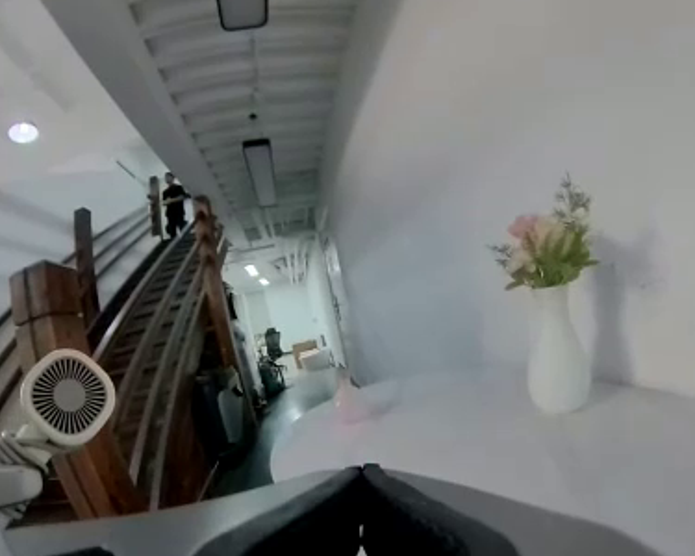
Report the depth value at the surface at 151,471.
About 86.6 centimetres.

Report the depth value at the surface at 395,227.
About 132.0 centimetres.

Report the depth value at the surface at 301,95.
About 194.4 centimetres.

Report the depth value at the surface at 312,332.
About 420.1 centimetres.

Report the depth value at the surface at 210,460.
About 150.7 centimetres.

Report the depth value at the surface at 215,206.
About 303.9 centimetres.

